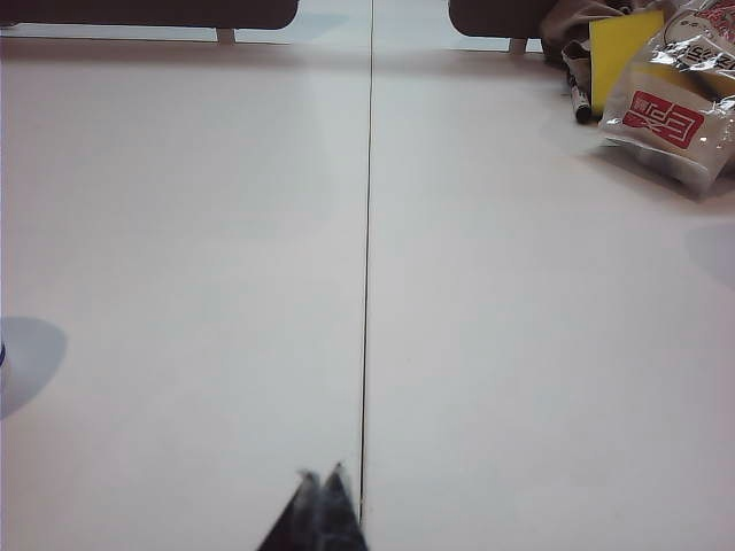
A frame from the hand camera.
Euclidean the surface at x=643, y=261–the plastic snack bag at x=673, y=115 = 0.148 metres.
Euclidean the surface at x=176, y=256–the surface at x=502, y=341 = 0.209 metres.
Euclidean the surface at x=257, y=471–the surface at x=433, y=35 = 0.739 metres.
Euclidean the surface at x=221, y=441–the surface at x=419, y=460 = 0.087 metres.
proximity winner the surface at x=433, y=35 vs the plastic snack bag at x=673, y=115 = The plastic snack bag at x=673, y=115.
